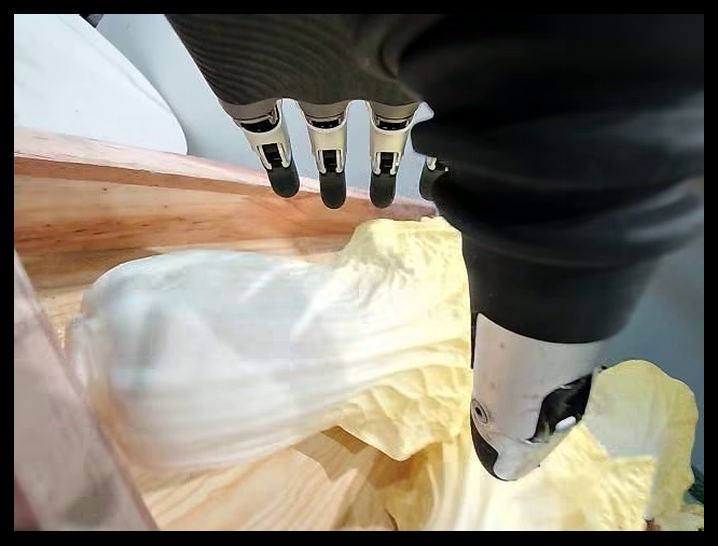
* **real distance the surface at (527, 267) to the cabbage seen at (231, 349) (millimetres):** 113
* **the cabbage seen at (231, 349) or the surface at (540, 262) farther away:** cabbage seen at (231, 349)
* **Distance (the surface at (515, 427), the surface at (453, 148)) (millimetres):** 73
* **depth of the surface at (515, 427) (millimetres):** 86
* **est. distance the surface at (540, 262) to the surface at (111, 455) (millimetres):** 100
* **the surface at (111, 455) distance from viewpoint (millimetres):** 75
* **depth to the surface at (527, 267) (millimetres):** 61
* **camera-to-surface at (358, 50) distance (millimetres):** 61
